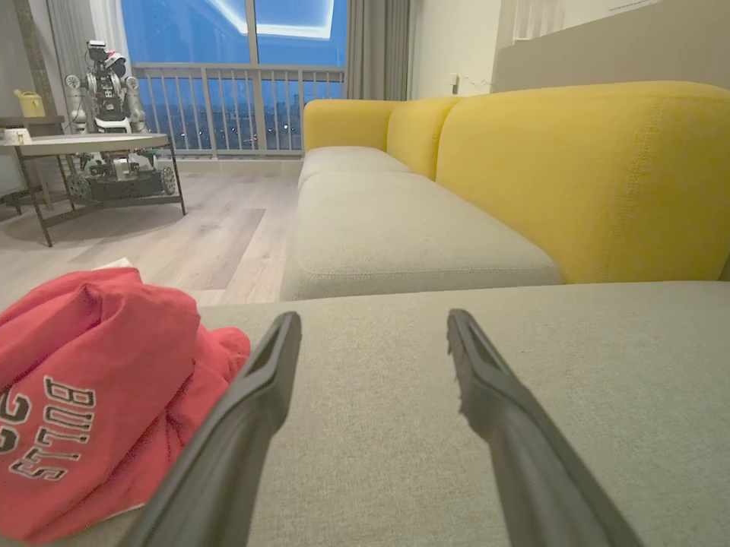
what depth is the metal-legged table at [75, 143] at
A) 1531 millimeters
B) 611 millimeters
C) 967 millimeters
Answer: A) 1531 millimeters
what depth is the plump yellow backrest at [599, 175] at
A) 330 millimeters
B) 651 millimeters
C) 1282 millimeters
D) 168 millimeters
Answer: B) 651 millimeters
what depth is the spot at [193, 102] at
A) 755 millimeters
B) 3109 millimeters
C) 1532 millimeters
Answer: B) 3109 millimeters
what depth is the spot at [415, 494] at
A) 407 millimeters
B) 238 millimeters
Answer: B) 238 millimeters
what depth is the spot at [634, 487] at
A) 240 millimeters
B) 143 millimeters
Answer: A) 240 millimeters
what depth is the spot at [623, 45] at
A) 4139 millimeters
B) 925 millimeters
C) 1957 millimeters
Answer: B) 925 millimeters
